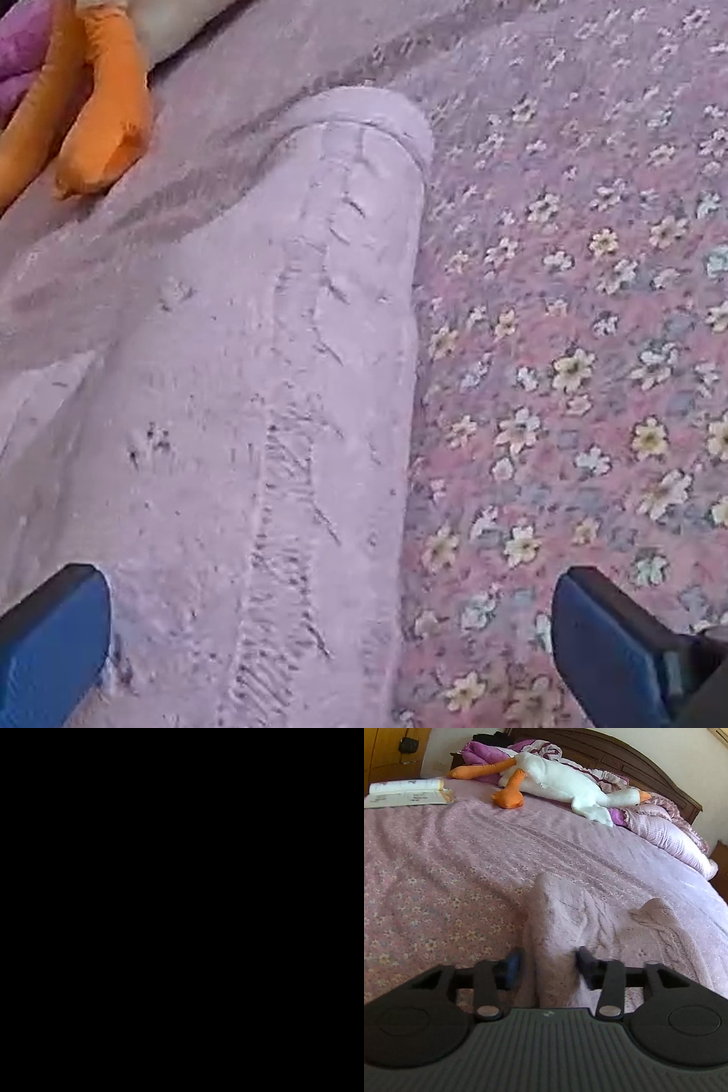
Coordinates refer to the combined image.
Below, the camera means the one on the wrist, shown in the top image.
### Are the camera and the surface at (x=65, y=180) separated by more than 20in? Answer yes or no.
yes

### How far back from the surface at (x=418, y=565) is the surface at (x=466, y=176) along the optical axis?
4.3in

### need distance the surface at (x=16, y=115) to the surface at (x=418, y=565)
44.0in

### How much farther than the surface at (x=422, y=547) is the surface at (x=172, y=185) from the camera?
15.1in

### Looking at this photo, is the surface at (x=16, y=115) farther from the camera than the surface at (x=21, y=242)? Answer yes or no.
yes

